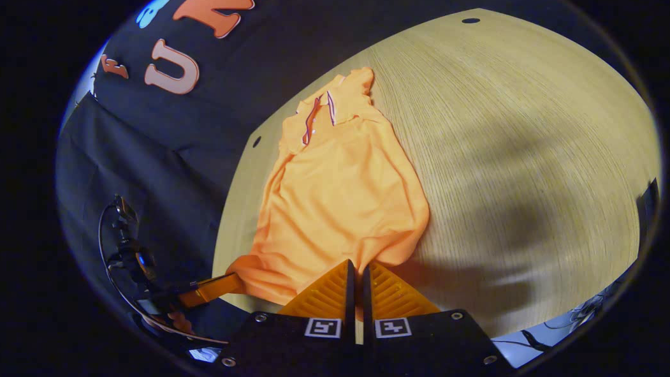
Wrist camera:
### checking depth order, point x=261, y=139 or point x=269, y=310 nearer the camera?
point x=269, y=310

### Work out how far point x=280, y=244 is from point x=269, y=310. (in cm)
12.7

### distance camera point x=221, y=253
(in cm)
49.3

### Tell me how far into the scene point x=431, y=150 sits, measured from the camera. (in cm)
21.2

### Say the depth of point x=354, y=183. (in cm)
26.4

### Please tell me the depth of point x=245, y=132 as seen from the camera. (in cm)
82.9

